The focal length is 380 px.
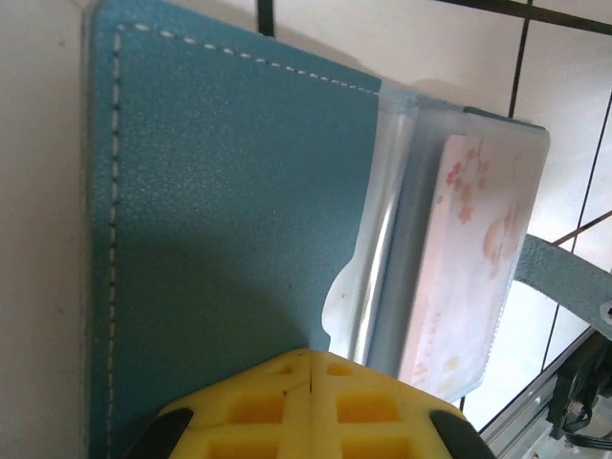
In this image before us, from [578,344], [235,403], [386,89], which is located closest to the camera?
[235,403]

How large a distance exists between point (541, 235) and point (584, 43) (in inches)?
3.30

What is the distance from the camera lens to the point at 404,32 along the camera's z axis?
9.2 cm

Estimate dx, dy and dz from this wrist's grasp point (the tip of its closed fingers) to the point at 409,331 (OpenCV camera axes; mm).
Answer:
(27, -7, 9)

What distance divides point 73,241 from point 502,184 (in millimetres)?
108

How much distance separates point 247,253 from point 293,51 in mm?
36

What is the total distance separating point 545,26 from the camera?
131 mm

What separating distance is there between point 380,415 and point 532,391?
23.3 cm

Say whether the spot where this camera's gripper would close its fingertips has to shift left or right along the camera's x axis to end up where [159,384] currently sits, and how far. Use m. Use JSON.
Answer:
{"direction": "left", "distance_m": 0.027}

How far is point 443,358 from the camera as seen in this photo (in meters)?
0.118

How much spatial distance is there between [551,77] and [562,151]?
0.041 m

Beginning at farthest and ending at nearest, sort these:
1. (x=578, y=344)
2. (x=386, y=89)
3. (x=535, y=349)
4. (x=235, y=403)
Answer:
1. (x=578, y=344)
2. (x=535, y=349)
3. (x=386, y=89)
4. (x=235, y=403)

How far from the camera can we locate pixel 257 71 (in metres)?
0.061

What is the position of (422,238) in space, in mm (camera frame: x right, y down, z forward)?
(30, 2, 97)

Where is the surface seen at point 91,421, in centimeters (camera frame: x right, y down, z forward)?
(-3.4, 3.1, 6.1)

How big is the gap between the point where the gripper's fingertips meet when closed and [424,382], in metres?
0.043

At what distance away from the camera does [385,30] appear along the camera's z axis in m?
0.088

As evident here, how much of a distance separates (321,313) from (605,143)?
0.203m

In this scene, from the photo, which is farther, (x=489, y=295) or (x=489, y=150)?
(x=489, y=295)

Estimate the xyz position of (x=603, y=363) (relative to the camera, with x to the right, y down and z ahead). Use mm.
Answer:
(253, 111, 316)

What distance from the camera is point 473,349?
5.14 inches

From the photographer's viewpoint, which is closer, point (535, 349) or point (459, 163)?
point (459, 163)

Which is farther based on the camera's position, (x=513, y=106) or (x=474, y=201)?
(x=513, y=106)

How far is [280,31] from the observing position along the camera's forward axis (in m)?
0.073

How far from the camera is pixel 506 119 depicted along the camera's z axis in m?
0.127

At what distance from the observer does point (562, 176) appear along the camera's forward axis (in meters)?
0.178

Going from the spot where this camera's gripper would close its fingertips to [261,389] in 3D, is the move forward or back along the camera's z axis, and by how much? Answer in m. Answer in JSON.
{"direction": "back", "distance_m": 0.023}
